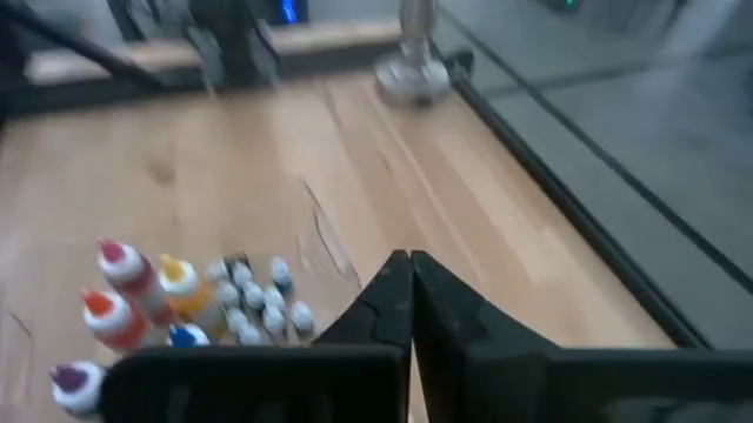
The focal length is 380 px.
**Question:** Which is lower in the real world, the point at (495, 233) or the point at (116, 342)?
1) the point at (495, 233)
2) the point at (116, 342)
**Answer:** 1)

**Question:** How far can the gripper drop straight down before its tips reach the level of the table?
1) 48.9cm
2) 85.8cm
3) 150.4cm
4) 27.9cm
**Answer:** 4)

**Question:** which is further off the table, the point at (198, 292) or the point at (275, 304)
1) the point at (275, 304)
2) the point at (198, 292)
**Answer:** 2)

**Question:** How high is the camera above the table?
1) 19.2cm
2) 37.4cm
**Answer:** 2)

